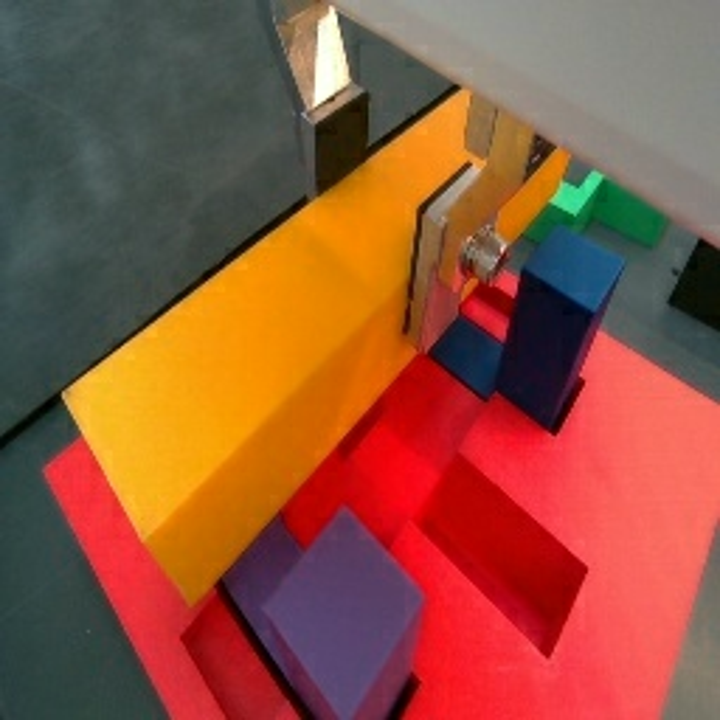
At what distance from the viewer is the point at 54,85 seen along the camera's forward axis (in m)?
0.294

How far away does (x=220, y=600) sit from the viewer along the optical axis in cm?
17.6

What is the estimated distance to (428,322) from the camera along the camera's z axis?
0.126 m

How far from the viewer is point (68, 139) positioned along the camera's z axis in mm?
298

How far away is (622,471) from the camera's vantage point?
0.191 m

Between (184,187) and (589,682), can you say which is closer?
(589,682)

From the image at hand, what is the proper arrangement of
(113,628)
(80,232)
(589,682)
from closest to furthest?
1. (589,682)
2. (113,628)
3. (80,232)

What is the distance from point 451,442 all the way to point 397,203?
0.346 feet

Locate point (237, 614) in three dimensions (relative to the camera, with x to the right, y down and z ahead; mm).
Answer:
(-47, 78, 180)

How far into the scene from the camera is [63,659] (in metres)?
0.209

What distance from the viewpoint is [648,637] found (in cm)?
15.7

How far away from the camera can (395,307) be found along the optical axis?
12.3cm

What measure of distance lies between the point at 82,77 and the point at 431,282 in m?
0.309

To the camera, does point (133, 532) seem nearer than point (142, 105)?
Yes

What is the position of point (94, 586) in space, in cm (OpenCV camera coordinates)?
(-13.4, 8.7, 22.7)

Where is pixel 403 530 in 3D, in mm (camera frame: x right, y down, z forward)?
(21, 51, 181)

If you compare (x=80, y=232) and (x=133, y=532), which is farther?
(x=80, y=232)

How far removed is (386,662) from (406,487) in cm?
9.7

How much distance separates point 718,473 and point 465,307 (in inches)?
5.15

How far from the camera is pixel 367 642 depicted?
0.107m

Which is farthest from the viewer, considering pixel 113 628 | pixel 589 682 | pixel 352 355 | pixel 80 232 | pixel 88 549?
pixel 80 232

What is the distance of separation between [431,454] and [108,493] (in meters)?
0.146
